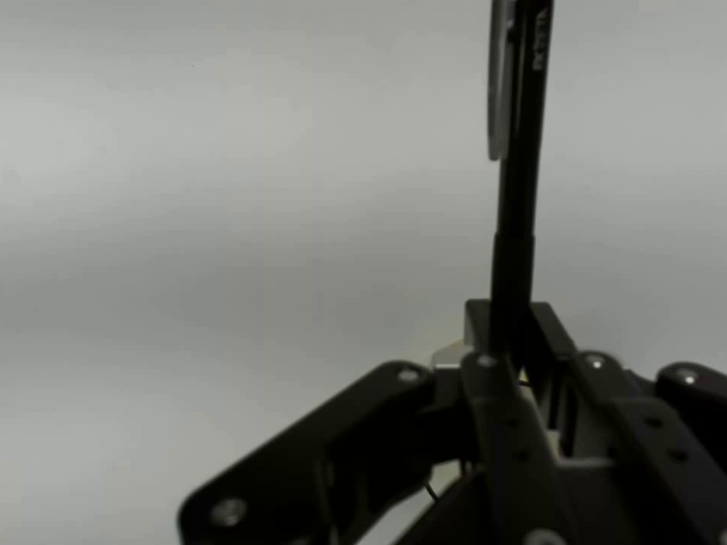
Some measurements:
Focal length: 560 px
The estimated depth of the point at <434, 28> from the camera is 339 millimetres.
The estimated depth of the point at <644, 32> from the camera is 334 millimetres.
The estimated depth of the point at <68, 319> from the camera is 398 millimetres.
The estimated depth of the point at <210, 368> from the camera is 403 millimetres.
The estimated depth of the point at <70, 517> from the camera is 440 millimetres.
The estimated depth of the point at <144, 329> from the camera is 398 millimetres.
